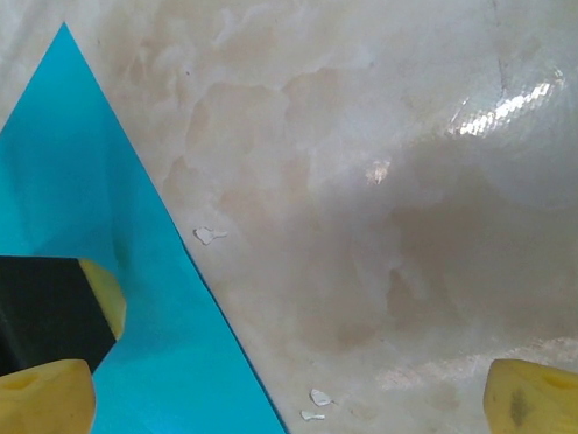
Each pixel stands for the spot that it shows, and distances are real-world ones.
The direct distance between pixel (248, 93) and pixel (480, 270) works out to 0.087 meters.
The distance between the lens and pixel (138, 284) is 0.208 meters.
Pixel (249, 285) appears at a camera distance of 0.170 meters.
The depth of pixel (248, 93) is 0.147 meters.
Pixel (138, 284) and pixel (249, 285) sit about 0.066 meters from each other.
